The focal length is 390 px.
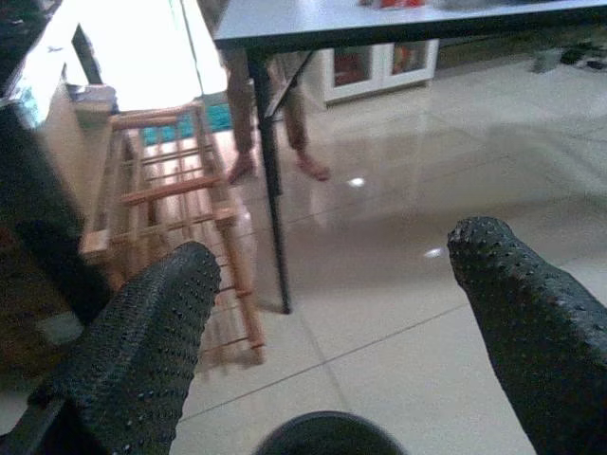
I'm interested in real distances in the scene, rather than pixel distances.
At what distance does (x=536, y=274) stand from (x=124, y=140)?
3.253 feet

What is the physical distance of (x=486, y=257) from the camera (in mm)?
89

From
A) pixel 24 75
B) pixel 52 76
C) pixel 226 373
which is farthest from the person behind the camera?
pixel 226 373

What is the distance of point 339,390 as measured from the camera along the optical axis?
2.928 feet

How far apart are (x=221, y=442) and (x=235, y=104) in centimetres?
111.3

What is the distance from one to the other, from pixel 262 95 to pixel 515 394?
66.8cm

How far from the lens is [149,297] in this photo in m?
0.073

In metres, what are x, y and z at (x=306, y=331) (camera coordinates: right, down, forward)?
(-0.002, 0.270, 1.013)

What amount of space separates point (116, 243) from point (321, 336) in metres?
0.574

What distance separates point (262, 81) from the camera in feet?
2.157

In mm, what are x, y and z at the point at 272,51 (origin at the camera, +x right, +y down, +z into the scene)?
(-54, -275, 604)

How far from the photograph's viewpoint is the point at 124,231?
65.7 centimetres

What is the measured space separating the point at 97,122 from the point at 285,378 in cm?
84.8

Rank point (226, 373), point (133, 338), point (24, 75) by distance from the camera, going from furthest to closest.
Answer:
point (226, 373), point (24, 75), point (133, 338)

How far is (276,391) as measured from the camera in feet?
2.954

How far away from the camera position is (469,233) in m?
0.099

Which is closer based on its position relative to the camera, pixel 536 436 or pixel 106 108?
pixel 536 436

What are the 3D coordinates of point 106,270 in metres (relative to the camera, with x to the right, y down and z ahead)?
(-0.316, 0.068, 0.610)

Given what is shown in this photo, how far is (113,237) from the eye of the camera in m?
0.625

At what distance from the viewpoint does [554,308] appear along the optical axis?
6.8cm

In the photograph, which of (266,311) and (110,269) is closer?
(110,269)

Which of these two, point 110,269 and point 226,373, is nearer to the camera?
point 110,269

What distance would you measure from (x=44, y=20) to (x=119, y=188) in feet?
1.424
